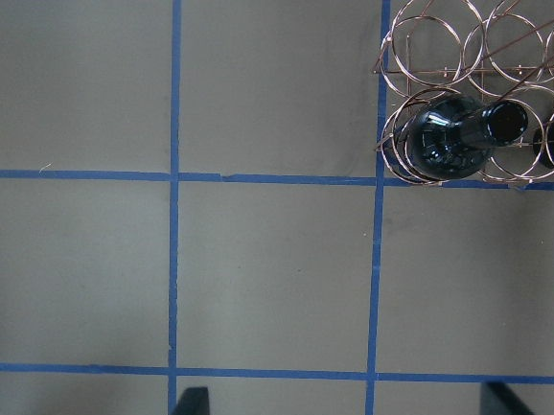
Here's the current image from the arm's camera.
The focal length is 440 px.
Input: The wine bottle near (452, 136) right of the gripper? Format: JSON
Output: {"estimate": true}
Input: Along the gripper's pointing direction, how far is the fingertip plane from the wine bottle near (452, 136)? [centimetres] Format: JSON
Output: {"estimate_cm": 19.0}
